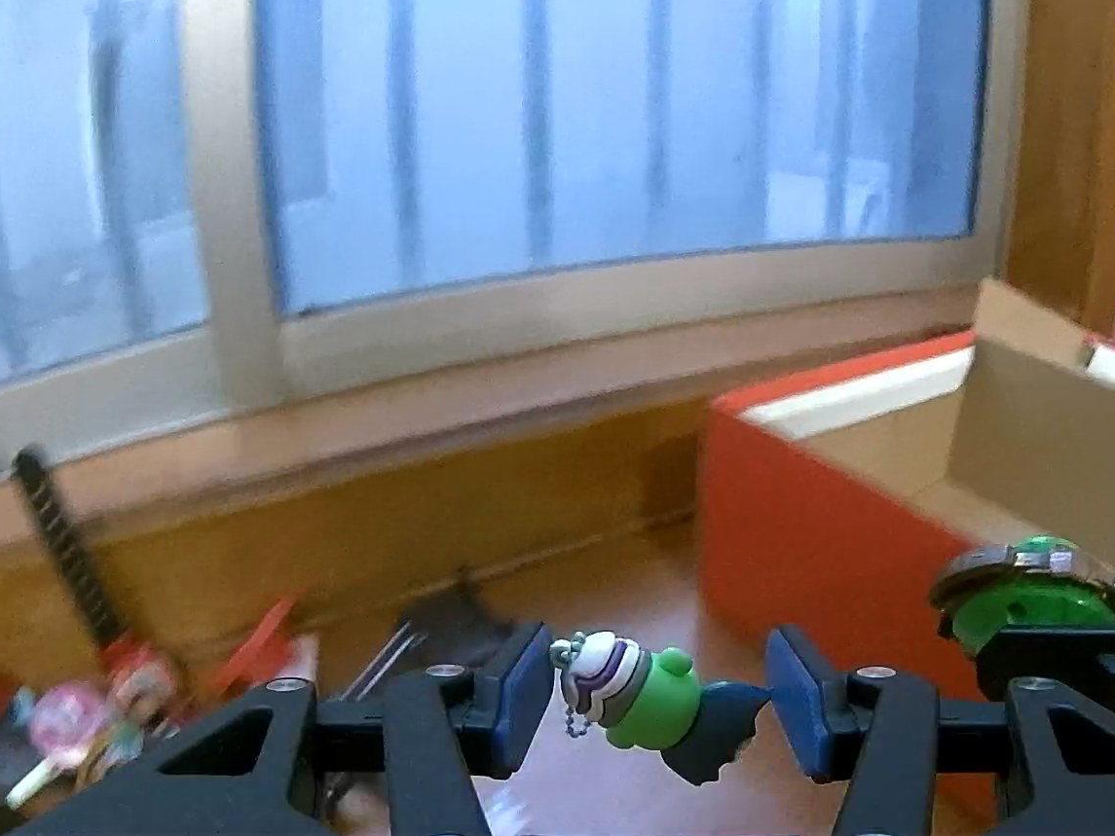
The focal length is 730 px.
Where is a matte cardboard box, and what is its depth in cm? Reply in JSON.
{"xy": [851, 477], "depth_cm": 29.1}
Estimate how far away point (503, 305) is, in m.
0.474
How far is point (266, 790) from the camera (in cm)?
6.3
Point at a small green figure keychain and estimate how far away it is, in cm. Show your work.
Position in the image: (650, 701)
Edges: (630, 748), (670, 647)
Apparent size = sqrt((670 - 630)^2 + (748 - 647)^2) = 109 px
Real size: about 2.3 cm
Distance from the camera = focal length * real size / apparent size = 730 * 2.3 / 109 = 15.4 cm
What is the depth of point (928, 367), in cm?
44.9
